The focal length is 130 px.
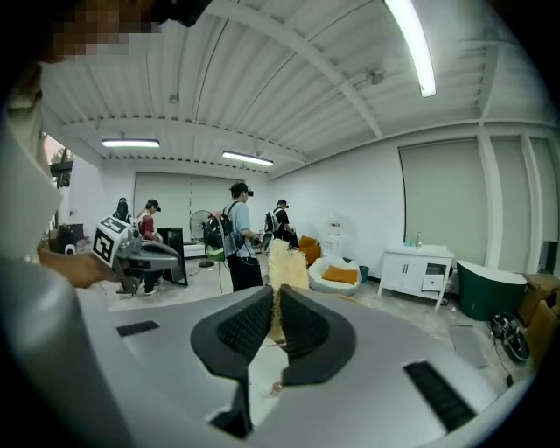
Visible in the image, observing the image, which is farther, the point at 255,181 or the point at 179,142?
the point at 255,181

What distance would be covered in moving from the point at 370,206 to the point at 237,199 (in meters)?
2.35

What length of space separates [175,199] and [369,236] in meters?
5.09

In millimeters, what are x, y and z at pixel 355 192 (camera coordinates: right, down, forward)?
(1546, -637, 2467)

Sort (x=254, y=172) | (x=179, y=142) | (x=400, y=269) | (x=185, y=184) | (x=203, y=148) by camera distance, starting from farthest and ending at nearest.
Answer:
(x=254, y=172)
(x=185, y=184)
(x=203, y=148)
(x=179, y=142)
(x=400, y=269)

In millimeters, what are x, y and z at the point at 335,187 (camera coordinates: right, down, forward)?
(1262, -808, 2837)

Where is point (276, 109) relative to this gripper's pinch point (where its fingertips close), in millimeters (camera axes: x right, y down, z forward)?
(-53, -1775, 1549)

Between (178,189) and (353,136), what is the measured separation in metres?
4.79

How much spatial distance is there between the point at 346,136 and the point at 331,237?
209.9 centimetres

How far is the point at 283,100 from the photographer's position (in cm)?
145.9

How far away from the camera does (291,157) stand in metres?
2.97

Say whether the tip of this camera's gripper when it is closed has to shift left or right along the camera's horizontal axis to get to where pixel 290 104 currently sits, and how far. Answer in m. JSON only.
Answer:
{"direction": "right", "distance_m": 0.166}

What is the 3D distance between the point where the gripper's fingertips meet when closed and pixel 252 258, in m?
1.24

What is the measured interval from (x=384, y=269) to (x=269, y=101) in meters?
2.97

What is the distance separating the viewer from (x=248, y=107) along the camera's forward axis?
5.137ft

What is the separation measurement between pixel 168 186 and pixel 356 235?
5151 millimetres

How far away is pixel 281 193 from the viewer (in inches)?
172.60

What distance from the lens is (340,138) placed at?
2348 millimetres

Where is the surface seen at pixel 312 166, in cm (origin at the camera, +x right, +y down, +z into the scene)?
(87.4, -150.8, 333.1)

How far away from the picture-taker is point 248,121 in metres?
1.89

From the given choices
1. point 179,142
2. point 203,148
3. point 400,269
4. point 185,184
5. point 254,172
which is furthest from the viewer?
point 254,172

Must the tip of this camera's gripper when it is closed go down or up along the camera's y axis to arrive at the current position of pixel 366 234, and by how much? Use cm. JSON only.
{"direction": "down", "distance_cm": 17.5}

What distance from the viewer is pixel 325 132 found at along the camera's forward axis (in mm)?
2199

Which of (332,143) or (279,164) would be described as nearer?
(332,143)

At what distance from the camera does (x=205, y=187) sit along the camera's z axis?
3.84 metres

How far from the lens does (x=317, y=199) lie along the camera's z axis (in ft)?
10.70

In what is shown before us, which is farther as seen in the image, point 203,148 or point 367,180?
point 203,148
